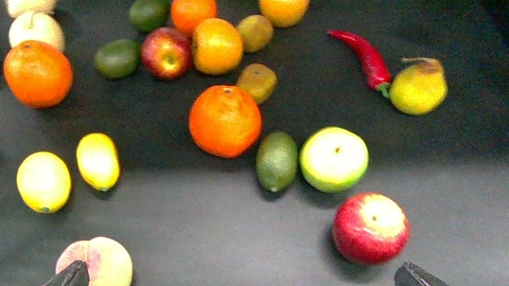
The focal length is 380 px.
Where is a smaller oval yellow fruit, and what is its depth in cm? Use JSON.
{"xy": [97, 159], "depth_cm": 50.1}
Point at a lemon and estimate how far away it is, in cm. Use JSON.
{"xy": [43, 181], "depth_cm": 47.8}
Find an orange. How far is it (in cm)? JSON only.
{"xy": [38, 73], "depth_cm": 53.5}
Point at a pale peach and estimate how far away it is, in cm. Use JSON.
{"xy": [96, 268], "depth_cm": 41.1}
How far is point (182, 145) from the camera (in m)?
0.55
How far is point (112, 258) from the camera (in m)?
0.42
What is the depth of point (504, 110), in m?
0.57
